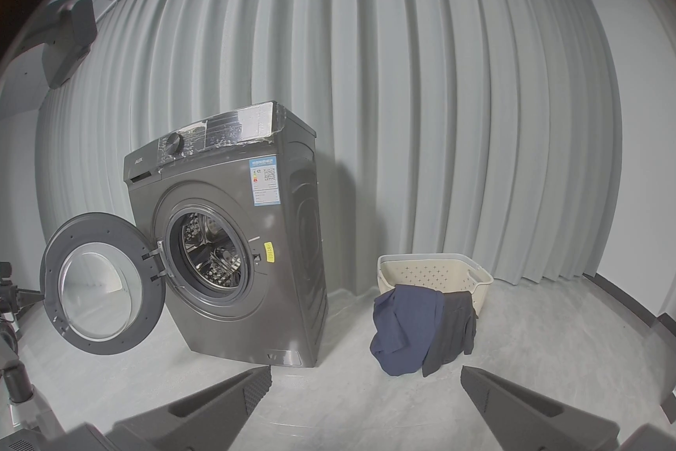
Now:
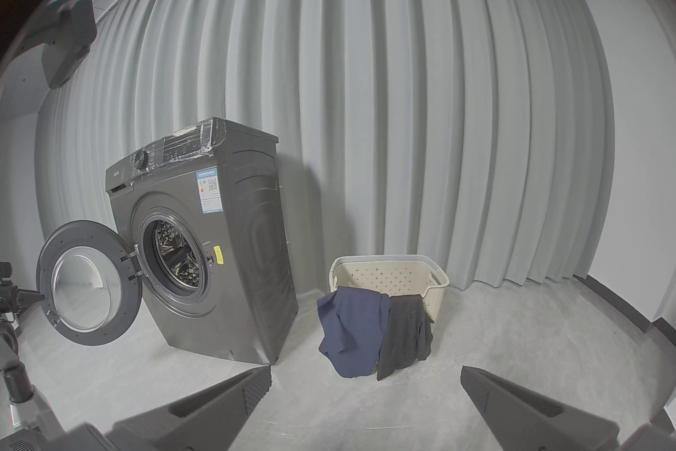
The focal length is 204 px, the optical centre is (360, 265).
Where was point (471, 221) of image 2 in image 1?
[496, 222]
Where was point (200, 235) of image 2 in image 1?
[247, 230]
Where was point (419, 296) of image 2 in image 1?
[469, 292]
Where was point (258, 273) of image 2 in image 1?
[305, 271]
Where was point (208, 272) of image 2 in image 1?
[252, 271]
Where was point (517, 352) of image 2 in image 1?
[542, 345]
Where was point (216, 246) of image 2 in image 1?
[267, 243]
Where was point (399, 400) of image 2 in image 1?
[446, 394]
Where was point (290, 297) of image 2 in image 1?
[323, 297]
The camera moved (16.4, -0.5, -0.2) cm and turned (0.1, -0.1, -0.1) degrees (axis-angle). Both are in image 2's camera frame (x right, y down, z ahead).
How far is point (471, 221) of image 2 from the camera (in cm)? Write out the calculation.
Same point in image 1: (496, 222)
Lens distortion: too large to triangulate
Estimated depth ≈ 100.8 cm
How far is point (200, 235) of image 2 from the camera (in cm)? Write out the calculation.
Same point in image 1: (247, 230)
Lens distortion: too large to triangulate
Estimated depth ≈ 48.3 cm
